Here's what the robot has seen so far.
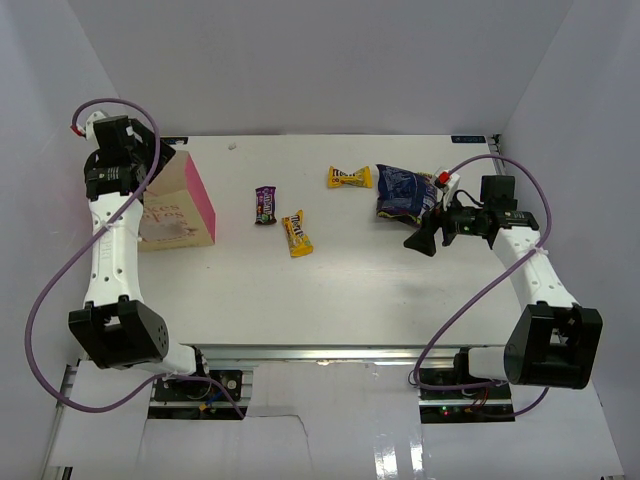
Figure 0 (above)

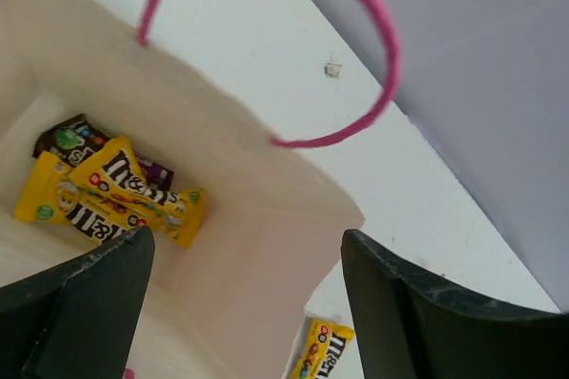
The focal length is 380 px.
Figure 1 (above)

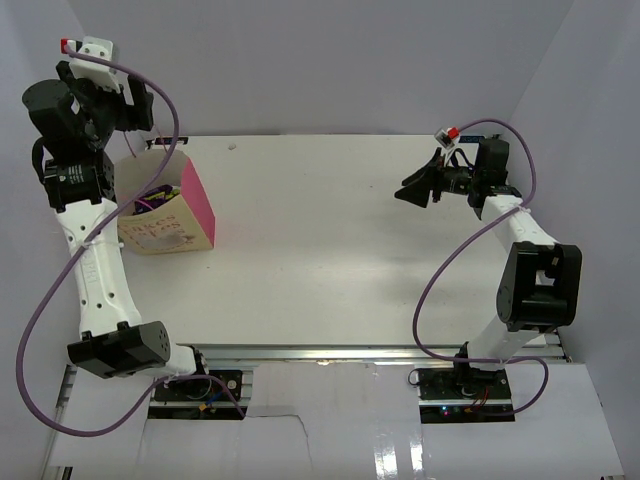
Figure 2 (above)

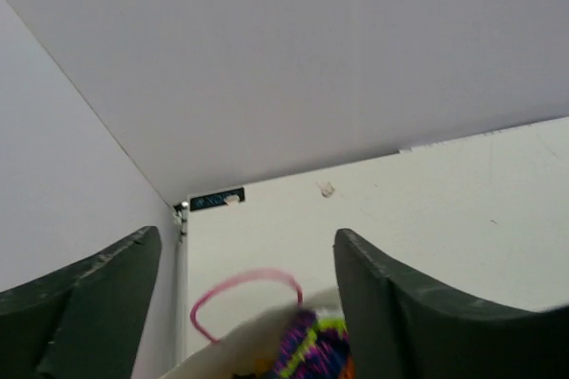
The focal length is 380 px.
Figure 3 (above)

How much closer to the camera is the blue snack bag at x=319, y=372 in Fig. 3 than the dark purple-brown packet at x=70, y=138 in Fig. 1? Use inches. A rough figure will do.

3

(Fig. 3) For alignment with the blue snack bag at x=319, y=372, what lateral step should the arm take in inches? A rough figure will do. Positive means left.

-2

